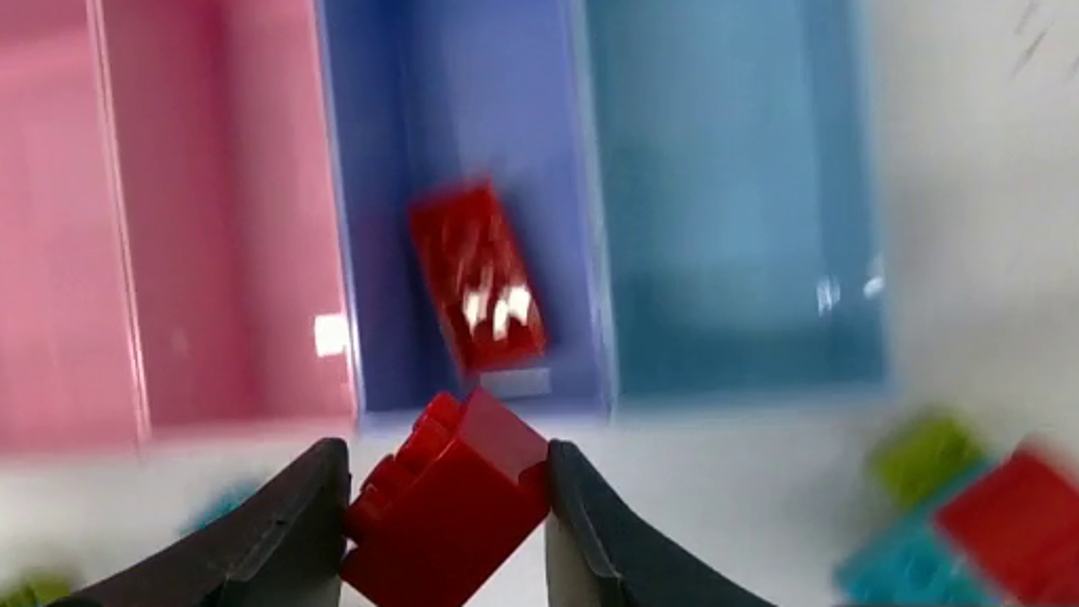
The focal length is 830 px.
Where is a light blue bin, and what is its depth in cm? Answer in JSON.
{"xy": [714, 127], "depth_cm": 28.4}
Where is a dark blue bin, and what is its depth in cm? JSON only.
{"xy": [460, 64], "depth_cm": 30.1}
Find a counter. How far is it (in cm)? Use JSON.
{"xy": [1031, 276], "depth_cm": 26.7}
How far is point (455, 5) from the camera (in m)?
0.300
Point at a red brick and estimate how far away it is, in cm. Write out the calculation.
Position in the image: (443, 540)
Endpoints: (371, 600), (521, 420)
Apparent size = √((521 - 371)² + (600 - 420)²) = 234 px
Physical size ≈ 3.9 cm
Distance = focal length · physical size / apparent size = 830 · 3.9 / 234 = 13.8 cm
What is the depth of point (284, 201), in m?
0.321
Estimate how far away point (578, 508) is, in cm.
10.8
